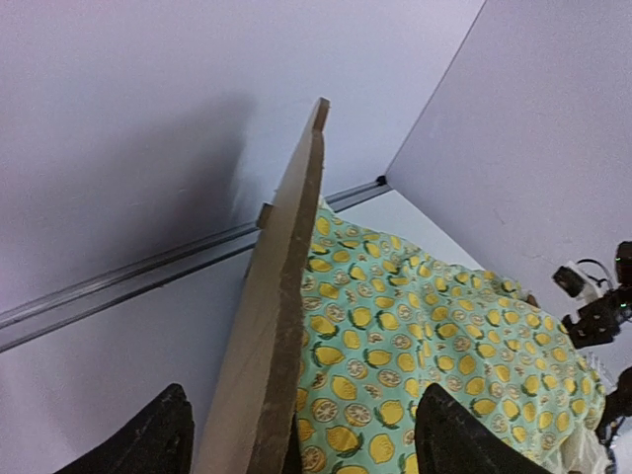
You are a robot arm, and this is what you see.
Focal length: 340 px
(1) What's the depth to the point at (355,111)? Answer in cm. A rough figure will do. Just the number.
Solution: 55
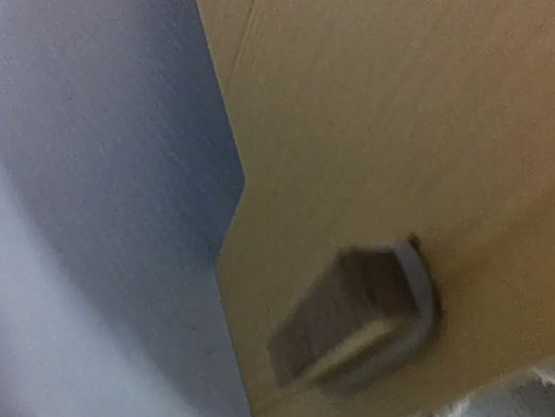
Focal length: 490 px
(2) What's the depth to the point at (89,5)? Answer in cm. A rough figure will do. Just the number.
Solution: 20
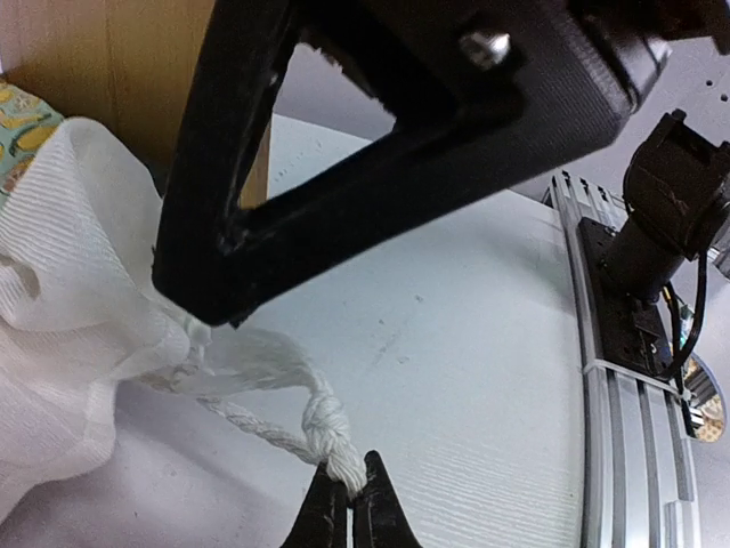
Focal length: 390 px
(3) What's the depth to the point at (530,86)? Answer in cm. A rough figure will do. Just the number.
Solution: 5
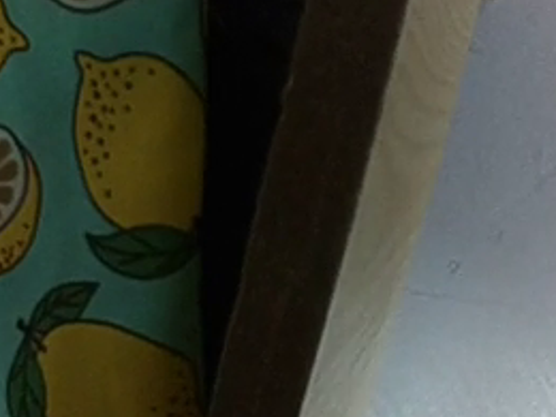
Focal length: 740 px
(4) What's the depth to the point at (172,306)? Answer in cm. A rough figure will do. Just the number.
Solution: 9
